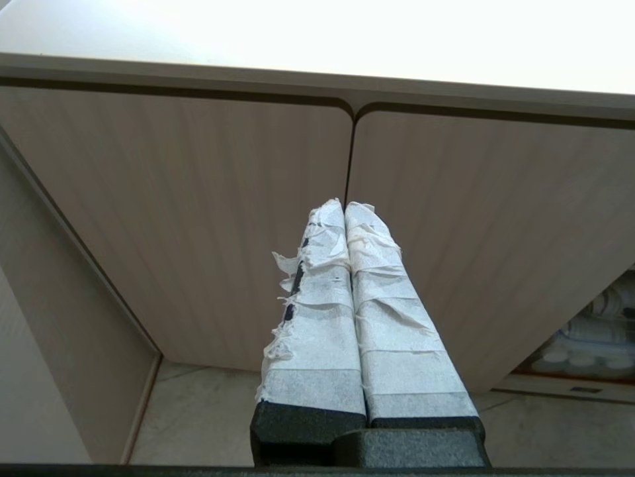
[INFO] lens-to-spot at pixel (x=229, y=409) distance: 1.152 m
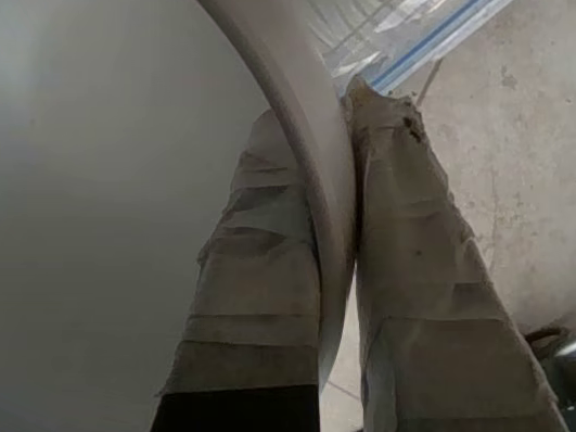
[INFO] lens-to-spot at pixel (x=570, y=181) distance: 0.684 m
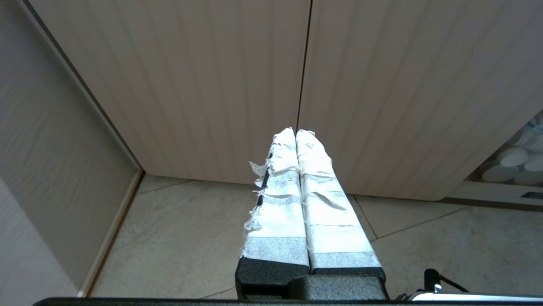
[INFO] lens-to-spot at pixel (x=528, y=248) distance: 0.762 m
